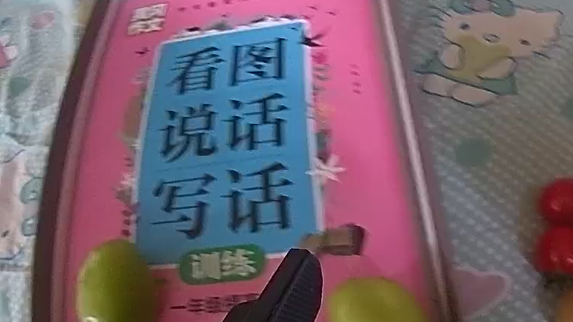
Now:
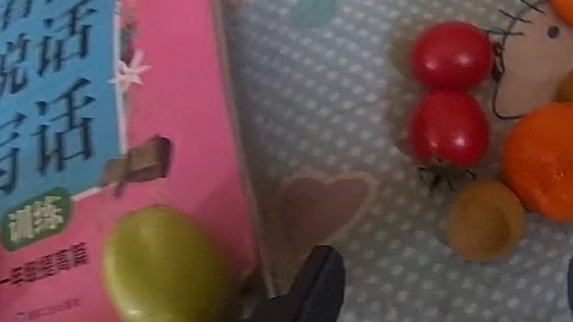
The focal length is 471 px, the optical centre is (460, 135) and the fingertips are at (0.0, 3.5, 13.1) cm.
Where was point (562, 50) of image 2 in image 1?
out of view
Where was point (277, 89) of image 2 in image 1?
[445, 206]
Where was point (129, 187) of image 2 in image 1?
[326, 257]
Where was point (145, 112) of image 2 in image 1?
[340, 204]
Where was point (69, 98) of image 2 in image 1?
[264, 176]
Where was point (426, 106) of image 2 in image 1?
[548, 233]
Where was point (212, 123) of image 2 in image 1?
[400, 224]
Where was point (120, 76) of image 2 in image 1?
[317, 171]
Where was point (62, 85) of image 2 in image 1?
[256, 163]
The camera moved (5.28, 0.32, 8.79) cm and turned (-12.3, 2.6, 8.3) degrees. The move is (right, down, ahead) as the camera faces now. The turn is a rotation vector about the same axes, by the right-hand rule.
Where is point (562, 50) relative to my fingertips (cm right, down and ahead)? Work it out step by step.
In image 1: out of view, so can't triangulate
Estimated depth ~ 19.8 cm
Right of the camera = (x - centre x) * depth / focal length = (562 - 460) * 19.8 / 471 = 4.3 cm
Down from the camera = (y - centre y) * depth / focal length = (50 - 135) * 19.8 / 471 = -3.6 cm
From the fingertips = (right, down, depth) - fingertips = (4.3, -3.6, 19.8) - (0.0, 3.5, 13.1) = (4.3, -7.1, 6.7) cm
Between the fingers? no
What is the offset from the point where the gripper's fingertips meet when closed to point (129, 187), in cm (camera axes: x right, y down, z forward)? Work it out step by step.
In image 1: (326, 257)
Lens distortion: too large to triangulate
Estimated depth ~ 14.6 cm
Right of the camera ~ -12.6 cm
Down from the camera ~ 2.0 cm
From the fingertips = (right, down, depth) - fingertips = (-12.6, 2.0, 14.6) - (0.0, 3.5, 13.1) = (-12.6, -1.5, 1.5) cm
Between the fingers? no
